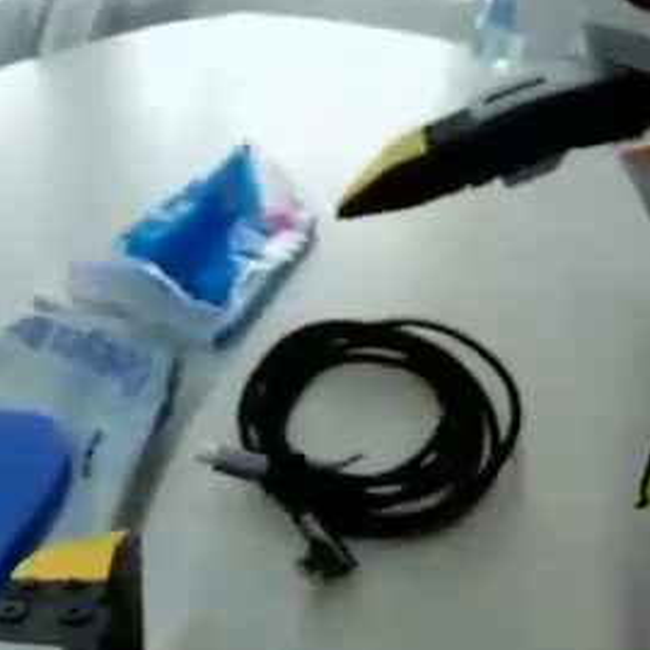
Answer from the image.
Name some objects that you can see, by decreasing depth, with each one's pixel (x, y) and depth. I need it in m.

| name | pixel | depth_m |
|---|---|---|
| blue and white plastic bag | [201, 264] | 0.256 |
| coiled black cable | [334, 503] | 0.164 |

